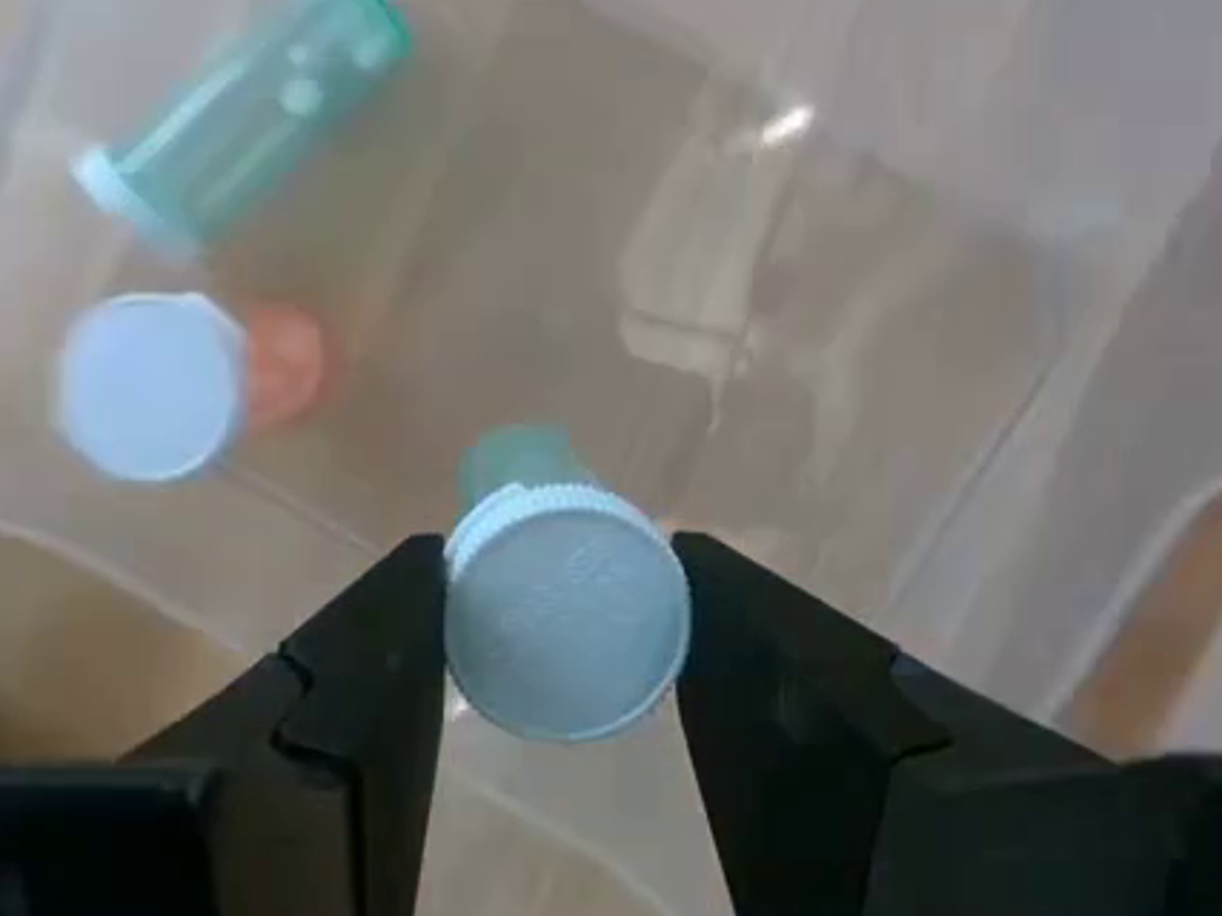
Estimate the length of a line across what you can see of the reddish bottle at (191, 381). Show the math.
Physical span ≈ 2.5 cm
Endpoints: (191, 293), (191, 473)
Span in pixels = 473 - 293 = 180 px
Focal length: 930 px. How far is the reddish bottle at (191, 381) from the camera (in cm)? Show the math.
Depth = focal length * physical span / span in pixels = 930 * 2.5 / 180 = 12.9 cm
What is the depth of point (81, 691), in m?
0.204
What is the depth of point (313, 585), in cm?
19.7
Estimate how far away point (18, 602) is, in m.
0.203
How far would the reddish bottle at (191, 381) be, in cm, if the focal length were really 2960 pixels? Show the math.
Depth = focal length * physical span / span in pixels = 2960 * 2.5 / 180 = 41.1 cm
